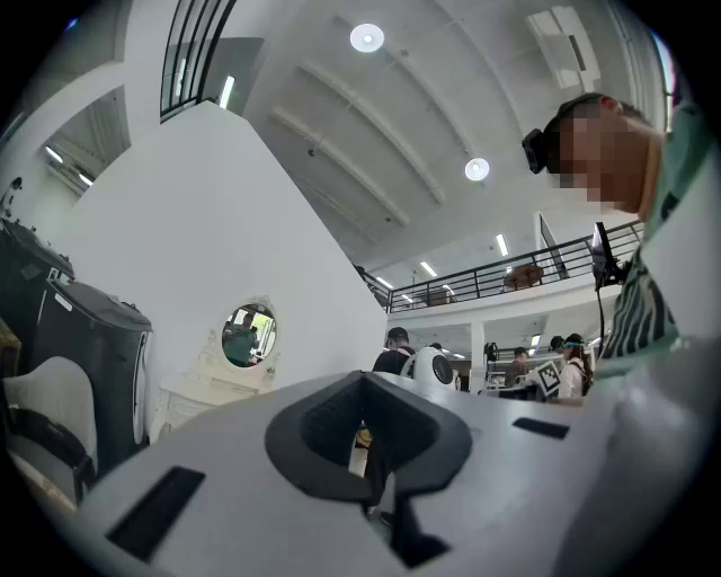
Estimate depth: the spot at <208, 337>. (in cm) 105.8 centimeters from the camera.
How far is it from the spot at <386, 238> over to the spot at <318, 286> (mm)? My estimate is 5205 millimeters.
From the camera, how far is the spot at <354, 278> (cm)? That's 232.0 centimeters.
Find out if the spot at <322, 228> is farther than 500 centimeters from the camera no
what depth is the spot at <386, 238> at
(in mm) Maybe 6459 millimeters.
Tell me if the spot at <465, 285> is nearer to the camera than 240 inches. yes
